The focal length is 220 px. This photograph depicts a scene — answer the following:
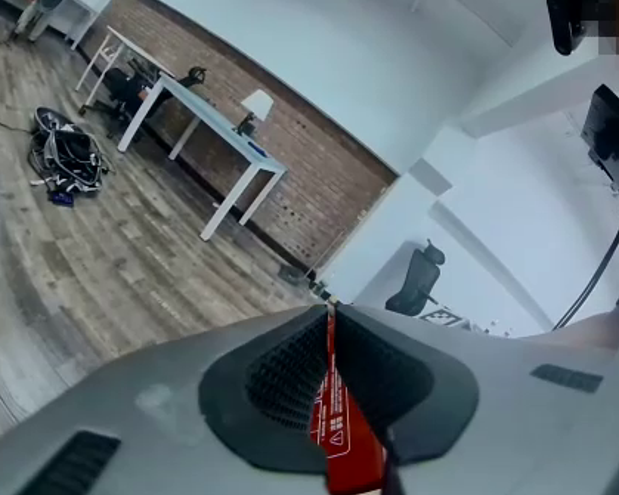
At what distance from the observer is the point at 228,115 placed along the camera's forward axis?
206.3 centimetres

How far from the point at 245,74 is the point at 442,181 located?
2324 mm

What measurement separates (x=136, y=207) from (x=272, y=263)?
3.989 ft

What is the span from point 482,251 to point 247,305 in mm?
2406

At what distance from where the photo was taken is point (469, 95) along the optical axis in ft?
5.377

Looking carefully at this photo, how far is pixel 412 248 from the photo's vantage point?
2.185m

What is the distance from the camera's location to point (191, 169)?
2234 mm

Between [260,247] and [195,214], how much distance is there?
68.9cm

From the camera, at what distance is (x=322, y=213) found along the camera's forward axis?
2.247 metres

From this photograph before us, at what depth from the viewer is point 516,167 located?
1770mm

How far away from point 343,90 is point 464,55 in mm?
1501

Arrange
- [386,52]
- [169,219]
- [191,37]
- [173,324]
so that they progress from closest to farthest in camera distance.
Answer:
[173,324] < [169,219] < [386,52] < [191,37]

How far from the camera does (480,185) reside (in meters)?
1.873

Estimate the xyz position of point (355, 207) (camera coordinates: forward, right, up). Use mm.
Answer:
(2204, 464, 398)

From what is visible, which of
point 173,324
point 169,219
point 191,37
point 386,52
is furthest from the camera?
point 191,37

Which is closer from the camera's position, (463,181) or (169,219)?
(169,219)

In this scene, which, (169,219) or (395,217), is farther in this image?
(395,217)

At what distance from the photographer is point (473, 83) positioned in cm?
159.3

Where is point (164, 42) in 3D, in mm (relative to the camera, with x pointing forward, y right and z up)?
(1841, -1962, 2483)

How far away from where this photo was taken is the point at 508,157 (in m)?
1.753

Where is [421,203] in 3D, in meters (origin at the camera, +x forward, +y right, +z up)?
(1.940, 1.068, 0.394)

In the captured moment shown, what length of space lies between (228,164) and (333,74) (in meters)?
1.437

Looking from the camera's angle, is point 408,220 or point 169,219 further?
point 408,220
